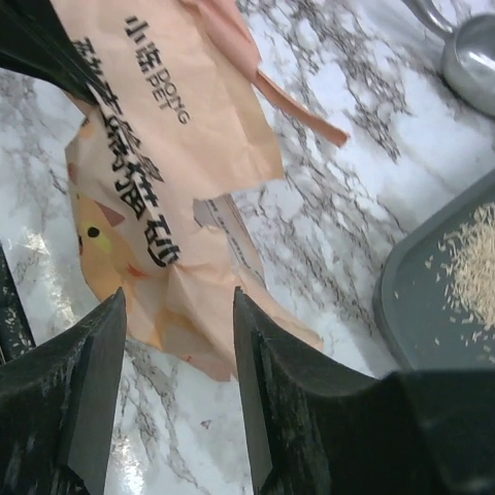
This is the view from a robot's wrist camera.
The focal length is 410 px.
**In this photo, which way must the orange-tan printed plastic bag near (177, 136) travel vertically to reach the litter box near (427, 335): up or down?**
down

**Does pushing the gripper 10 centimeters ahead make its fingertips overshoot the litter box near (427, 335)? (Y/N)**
Y

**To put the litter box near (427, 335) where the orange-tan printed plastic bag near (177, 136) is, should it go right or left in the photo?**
left

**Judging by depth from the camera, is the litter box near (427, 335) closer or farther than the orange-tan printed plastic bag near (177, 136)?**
farther

